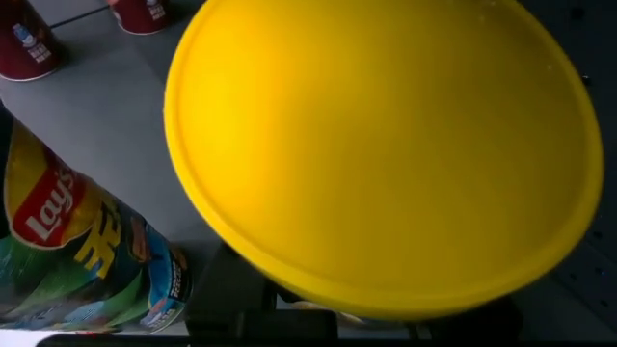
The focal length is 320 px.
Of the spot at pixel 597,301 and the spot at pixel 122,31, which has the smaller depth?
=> The spot at pixel 597,301.
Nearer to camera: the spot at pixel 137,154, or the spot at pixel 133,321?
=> The spot at pixel 133,321.
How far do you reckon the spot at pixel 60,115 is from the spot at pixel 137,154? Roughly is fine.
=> 9 centimetres.
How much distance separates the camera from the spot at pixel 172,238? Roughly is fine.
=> 25 centimetres.
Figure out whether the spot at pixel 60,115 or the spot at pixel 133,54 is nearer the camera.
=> The spot at pixel 60,115.
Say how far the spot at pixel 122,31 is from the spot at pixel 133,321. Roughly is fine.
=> 34 centimetres.
